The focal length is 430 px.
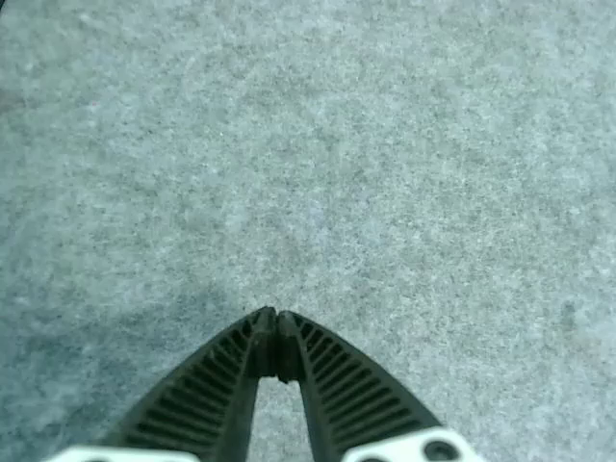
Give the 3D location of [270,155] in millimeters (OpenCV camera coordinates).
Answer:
(-18, -29, 165)

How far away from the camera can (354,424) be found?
8.1 cm

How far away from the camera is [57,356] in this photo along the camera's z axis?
0.133m

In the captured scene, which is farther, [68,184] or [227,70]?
[227,70]

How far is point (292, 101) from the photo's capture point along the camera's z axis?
175mm

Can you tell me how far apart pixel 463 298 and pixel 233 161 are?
10.1 cm

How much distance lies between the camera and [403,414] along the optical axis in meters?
0.083

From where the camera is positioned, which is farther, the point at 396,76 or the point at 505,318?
the point at 396,76

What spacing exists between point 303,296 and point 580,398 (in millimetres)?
112

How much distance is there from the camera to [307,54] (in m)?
0.184

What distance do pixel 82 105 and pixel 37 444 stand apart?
4.42 inches

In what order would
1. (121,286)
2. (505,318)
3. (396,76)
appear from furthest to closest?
(396,76) > (505,318) > (121,286)

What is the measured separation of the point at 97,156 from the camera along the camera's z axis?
153mm

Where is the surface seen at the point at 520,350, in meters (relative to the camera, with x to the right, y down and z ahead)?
(0.076, 0.045, 0.164)

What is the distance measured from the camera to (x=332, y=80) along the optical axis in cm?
18.3

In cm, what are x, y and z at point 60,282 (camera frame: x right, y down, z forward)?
(-8.2, 1.6, 13.9)

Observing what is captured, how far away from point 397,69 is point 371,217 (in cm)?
7.2

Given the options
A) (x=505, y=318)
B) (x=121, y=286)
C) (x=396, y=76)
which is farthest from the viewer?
(x=396, y=76)

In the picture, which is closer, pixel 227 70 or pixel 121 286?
pixel 121 286

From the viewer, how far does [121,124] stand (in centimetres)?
15.8

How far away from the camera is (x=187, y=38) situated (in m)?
0.174

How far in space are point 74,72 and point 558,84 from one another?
0.211 m

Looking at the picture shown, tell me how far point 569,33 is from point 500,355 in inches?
6.68
